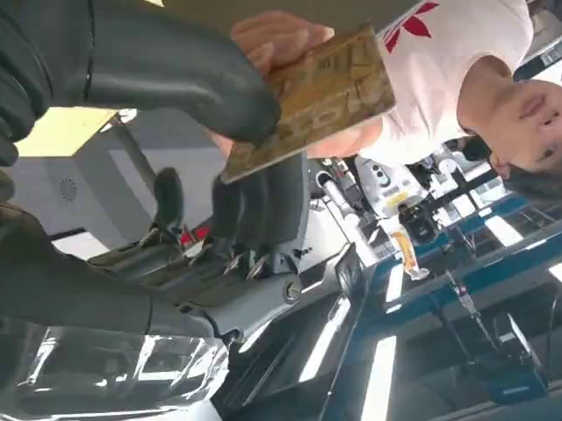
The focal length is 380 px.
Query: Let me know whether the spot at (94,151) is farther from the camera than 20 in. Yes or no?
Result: yes
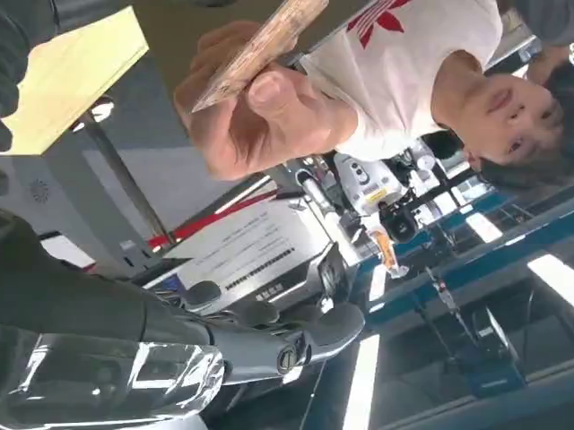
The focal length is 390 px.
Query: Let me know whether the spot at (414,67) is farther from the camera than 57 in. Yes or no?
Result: no
